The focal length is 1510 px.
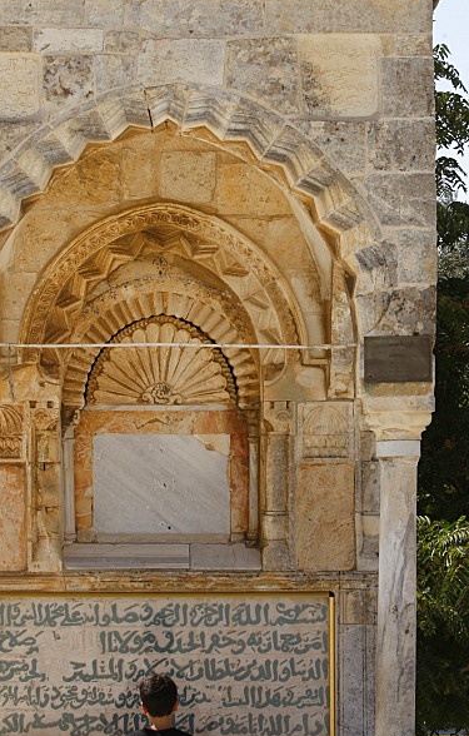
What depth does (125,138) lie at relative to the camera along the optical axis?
718 cm

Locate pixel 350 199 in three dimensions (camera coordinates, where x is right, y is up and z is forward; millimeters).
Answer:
(452, 654, 5884)

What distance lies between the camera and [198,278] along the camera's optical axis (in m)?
7.65

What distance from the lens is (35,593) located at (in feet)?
24.0

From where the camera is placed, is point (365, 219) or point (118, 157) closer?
point (365, 219)

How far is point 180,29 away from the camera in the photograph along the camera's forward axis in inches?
231

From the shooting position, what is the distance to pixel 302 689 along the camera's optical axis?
7.35 m

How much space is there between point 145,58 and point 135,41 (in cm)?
8

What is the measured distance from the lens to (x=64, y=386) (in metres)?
7.55

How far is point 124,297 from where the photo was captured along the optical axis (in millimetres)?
7645

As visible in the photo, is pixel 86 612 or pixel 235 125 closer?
pixel 235 125

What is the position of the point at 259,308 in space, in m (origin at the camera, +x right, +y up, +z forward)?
(0.12, 0.29, 7.50)

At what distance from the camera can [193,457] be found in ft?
25.5

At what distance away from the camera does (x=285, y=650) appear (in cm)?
736

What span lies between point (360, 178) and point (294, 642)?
255 cm

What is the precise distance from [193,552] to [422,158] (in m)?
2.63

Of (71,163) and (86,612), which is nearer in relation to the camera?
(71,163)

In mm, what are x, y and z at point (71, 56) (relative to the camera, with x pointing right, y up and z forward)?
(-634, 1213, 5862)

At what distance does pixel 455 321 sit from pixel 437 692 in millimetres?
2839

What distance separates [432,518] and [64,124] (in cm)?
512

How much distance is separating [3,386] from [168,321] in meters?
0.93
